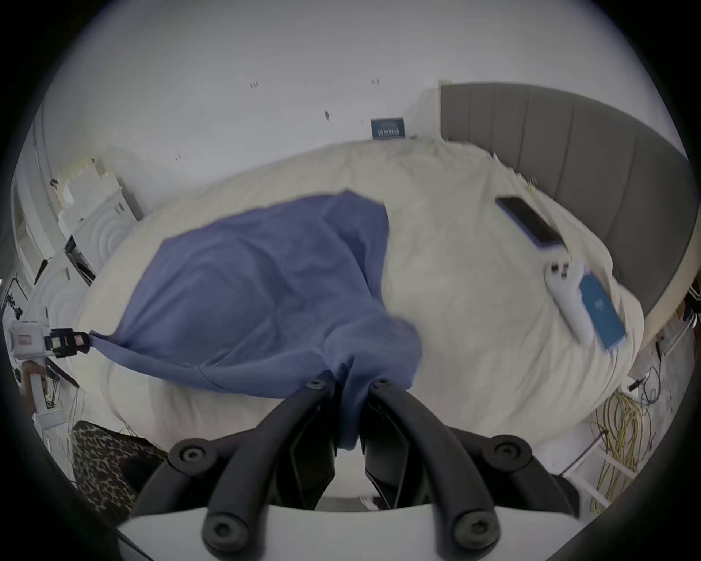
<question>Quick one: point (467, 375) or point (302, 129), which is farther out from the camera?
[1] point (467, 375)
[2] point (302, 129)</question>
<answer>[2]</answer>
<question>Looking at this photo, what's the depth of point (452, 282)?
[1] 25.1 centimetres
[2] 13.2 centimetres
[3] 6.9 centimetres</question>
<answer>[1]</answer>
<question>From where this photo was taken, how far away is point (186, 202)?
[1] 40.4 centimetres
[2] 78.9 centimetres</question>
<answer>[2]</answer>
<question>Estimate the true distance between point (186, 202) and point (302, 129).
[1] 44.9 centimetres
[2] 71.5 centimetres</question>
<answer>[2]</answer>
